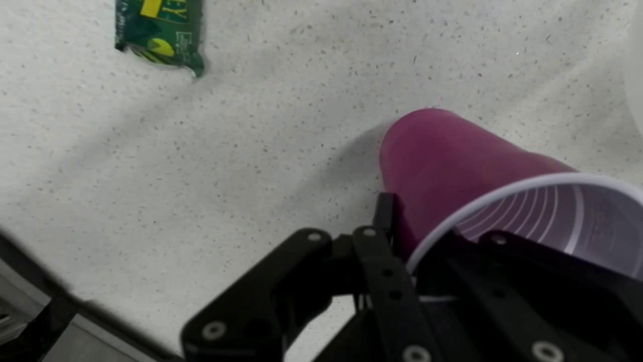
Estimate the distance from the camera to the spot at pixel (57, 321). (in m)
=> 0.313 m
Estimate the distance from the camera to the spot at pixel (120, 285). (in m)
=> 0.336 m
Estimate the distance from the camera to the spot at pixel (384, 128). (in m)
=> 0.255 m
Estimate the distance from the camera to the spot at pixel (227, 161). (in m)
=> 0.266 m
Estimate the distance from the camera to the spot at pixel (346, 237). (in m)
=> 0.135 m
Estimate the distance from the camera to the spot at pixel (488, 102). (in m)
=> 0.246 m
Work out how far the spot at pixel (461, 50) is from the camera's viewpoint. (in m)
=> 0.227 m
